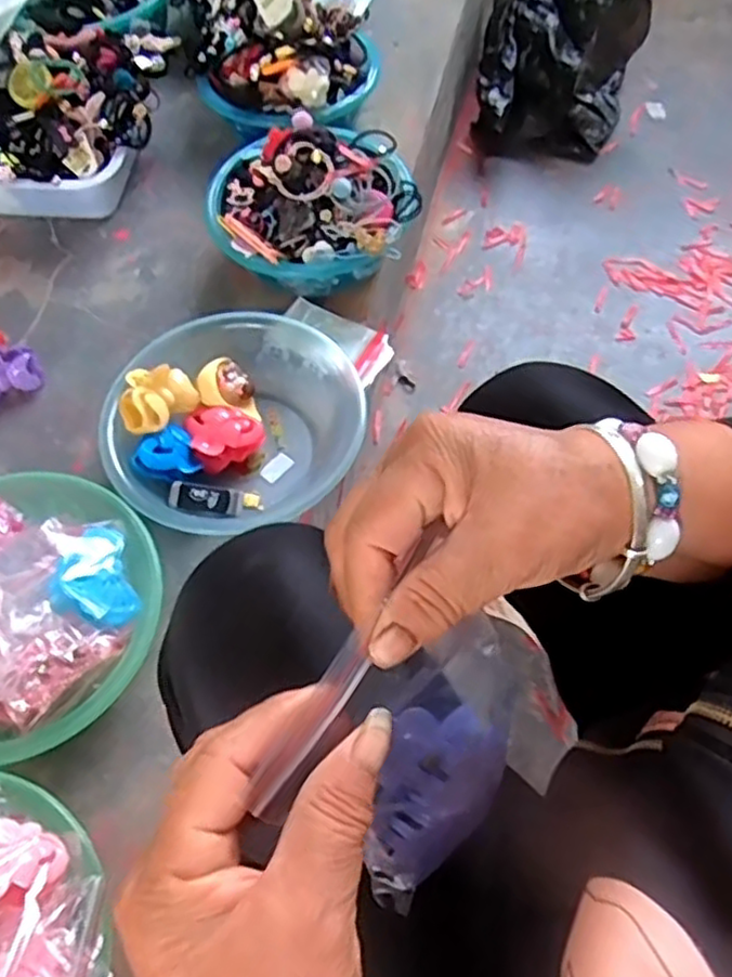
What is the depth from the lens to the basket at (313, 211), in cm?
78.8
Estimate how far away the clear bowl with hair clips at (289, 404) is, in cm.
70.5
